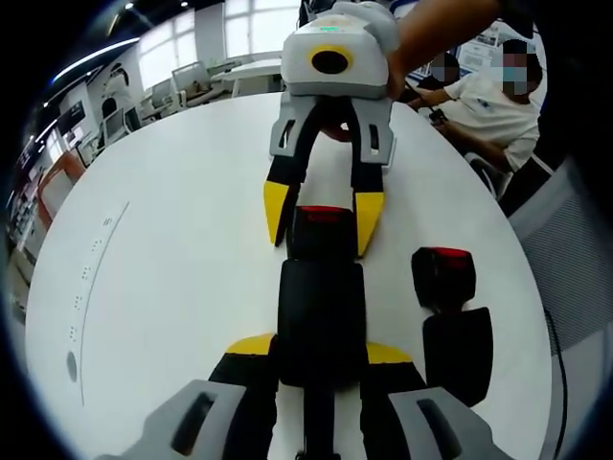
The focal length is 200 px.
Guess how far the spot at (155, 316) is from the lens. Answer in mm. No need to be exact. 119
Guess how far the spot at (221, 106) is from the lens. Answer in mm. No need to be exact. 390
Guess how far the spot at (184, 367) is from the lens. Answer in mm. No need to be exact. 102
Guess how far the spot at (376, 161) is from the lens. Answer in mm. No need to be exact. 141
Guess how far the spot at (188, 312) is from the lens. Answer in mm. No need to be exact. 125
